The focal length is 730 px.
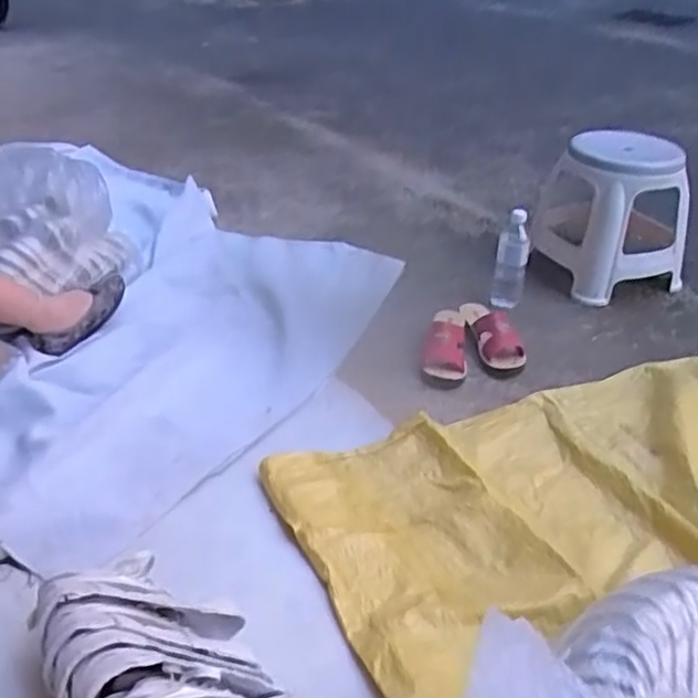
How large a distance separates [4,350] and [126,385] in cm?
28.9

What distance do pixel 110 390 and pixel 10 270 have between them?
1.042 feet

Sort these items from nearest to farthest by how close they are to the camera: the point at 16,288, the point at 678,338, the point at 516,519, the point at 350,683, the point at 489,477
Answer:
the point at 350,683 < the point at 516,519 < the point at 489,477 < the point at 16,288 < the point at 678,338

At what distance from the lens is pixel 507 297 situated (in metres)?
1.591

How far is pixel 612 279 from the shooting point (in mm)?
1646

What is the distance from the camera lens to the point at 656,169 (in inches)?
62.74

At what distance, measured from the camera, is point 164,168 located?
8.647 ft

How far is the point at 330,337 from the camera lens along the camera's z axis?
1.389 meters

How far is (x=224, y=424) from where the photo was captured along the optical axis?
120.9cm

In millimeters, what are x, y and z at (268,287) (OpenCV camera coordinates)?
(-169, -129, 1535)

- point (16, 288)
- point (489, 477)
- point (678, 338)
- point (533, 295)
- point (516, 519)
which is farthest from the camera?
point (533, 295)

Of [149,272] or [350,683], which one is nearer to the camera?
[350,683]

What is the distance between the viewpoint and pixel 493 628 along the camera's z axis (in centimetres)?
67.5

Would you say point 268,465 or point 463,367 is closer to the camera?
point 268,465

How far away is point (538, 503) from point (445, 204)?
1.190m

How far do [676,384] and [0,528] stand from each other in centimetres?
115.0

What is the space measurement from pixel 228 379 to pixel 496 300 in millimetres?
648

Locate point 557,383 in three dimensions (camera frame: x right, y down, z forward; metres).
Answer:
(0.394, 0.066, 1.376)

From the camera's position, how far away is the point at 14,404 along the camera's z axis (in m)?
1.233

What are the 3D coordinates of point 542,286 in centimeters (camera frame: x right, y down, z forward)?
(46.4, -14.9, 174.2)

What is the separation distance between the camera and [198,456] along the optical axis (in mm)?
1150

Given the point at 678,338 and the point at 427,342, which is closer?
the point at 427,342

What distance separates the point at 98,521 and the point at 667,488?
0.855 metres
